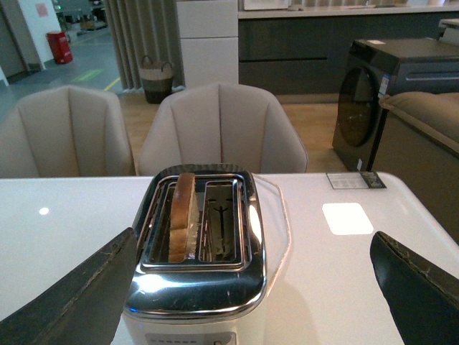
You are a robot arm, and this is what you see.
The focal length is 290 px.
planar end effector move to the toaster at pixel column 203, row 300 - left 32 mm; down 154 mm
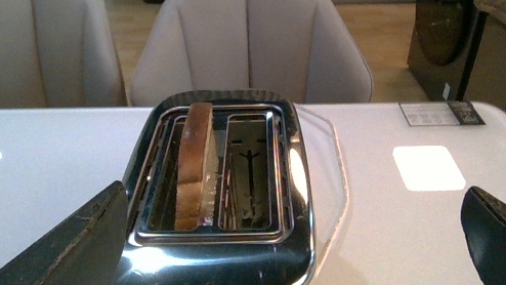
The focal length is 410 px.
planar end effector move to the toaster at pixel column 222, row 284 - left 32 mm; down 154 mm
